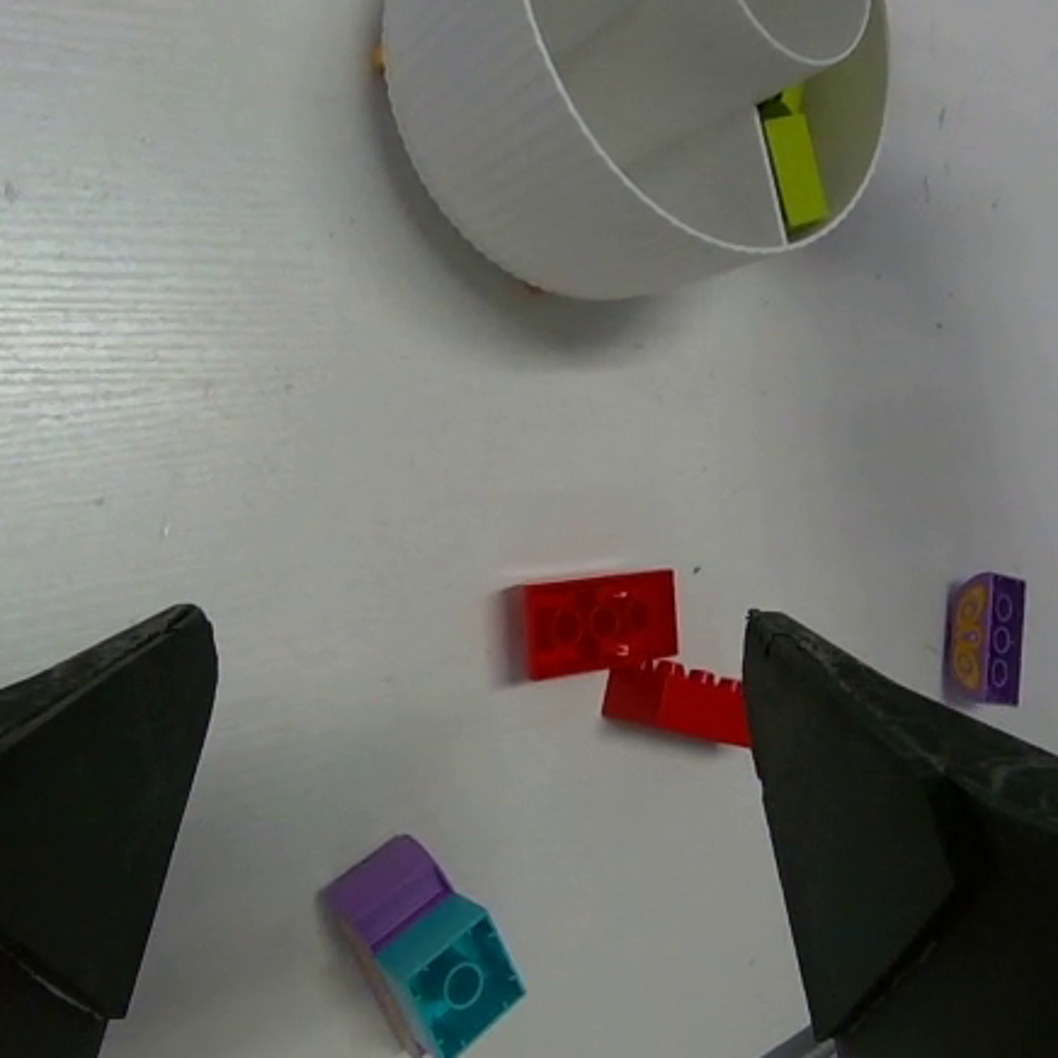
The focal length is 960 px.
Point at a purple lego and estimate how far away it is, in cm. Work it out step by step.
Position in the image: (986, 636)
Opposite edges: (980, 705), (987, 574)
Apparent size = sqrt((987 - 980)^2 + (705 - 574)^2) = 131 px
Real size: about 6.3 cm
Distance = focal length * real size / apparent size = 960 * 6.3 / 131 = 46.2 cm
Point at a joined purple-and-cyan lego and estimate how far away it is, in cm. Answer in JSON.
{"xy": [425, 947], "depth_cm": 27.0}
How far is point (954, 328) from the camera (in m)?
0.49
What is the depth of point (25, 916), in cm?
9.2
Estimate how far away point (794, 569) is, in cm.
41.4
